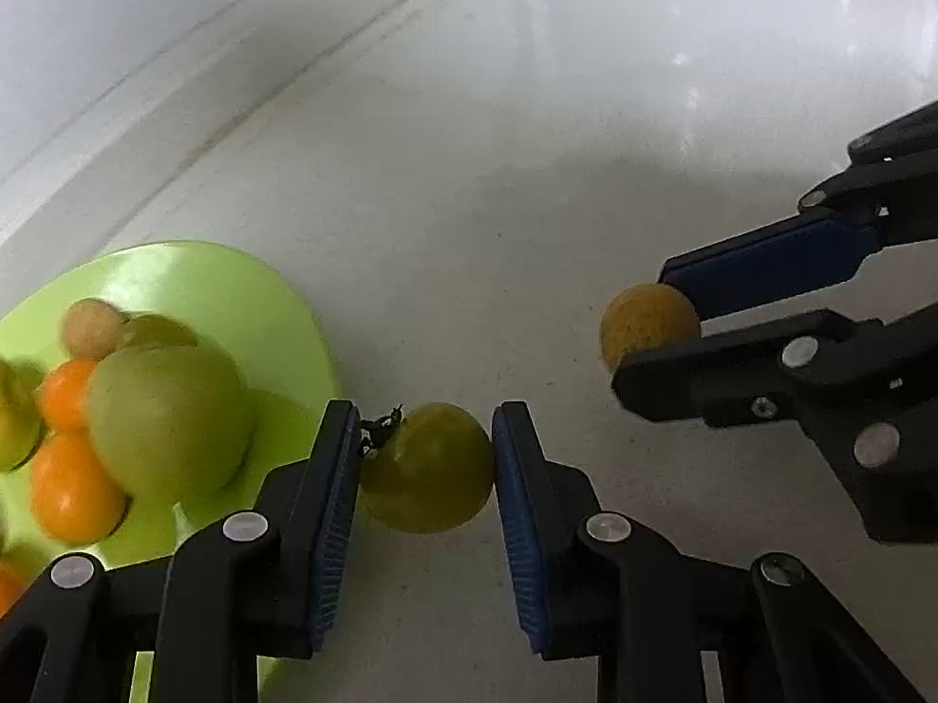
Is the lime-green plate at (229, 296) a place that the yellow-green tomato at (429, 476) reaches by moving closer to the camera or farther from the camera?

Farther.

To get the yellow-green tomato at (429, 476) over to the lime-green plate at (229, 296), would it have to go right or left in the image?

Left.

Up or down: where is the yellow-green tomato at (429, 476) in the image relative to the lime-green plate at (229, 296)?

Down.

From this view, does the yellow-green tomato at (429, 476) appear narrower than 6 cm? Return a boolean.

True

